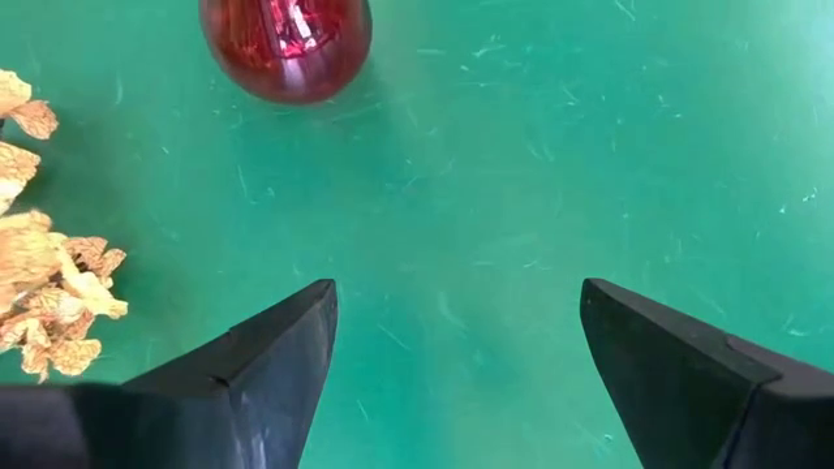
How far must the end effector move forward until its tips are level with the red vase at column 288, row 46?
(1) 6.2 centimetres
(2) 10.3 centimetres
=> 1
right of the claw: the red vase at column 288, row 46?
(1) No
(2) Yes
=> 1
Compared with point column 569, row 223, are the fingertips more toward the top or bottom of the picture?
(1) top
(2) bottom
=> 2
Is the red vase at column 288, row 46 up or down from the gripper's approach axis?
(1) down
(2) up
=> 2
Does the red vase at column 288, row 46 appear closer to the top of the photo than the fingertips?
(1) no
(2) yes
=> 2
